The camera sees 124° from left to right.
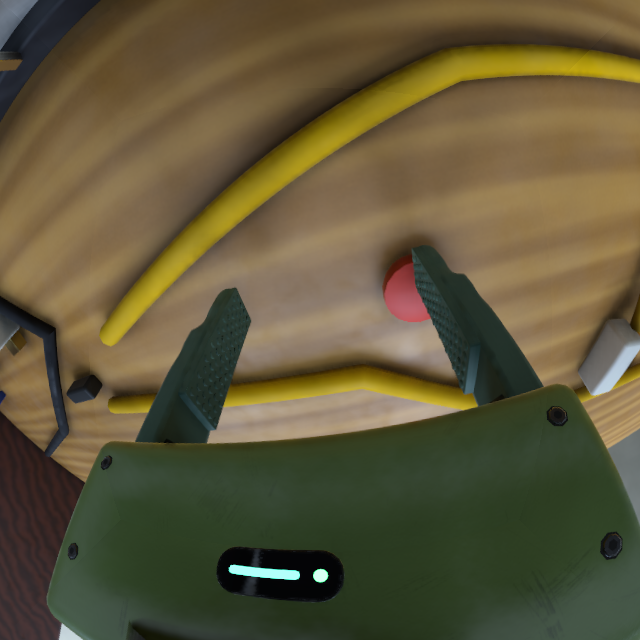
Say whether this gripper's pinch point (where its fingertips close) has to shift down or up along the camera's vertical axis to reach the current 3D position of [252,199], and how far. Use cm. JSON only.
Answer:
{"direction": "up", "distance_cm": 3.8}

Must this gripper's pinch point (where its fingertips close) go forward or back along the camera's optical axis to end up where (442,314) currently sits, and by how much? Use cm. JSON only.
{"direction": "back", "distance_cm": 4.7}

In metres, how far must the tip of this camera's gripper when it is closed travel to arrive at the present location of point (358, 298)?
0.038

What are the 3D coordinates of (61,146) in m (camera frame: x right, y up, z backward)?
(-0.162, 0.109, -0.111)

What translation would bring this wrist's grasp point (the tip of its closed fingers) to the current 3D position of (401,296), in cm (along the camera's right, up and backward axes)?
(4.1, -0.6, -1.1)

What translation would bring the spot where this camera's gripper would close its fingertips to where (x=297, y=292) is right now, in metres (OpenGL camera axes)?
(-0.016, -0.002, -0.030)

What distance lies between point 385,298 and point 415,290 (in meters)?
0.017

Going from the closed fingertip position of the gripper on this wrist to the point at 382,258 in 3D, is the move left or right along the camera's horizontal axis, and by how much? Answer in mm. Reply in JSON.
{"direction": "right", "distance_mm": 32}

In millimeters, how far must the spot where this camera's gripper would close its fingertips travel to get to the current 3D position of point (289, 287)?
35

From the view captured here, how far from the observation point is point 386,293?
0.157m

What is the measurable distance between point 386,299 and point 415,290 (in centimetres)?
1.7

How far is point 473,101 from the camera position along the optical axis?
0.105 meters

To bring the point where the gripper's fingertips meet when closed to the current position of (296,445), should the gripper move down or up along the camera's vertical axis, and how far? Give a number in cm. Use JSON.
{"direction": "down", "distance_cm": 4.0}

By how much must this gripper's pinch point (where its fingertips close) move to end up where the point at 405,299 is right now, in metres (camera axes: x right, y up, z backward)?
(0.044, -0.007, -0.011)

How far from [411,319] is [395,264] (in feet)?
0.112

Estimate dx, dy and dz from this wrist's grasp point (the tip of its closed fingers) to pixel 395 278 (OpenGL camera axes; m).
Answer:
(0.037, 0.004, -0.006)

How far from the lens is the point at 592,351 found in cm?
19.3

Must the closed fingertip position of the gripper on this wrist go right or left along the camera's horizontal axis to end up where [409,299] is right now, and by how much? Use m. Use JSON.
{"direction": "right", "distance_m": 0.046}

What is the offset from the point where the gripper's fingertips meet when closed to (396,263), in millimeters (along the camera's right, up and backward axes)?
(39, 12, -10)

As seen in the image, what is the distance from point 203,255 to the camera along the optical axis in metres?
0.161
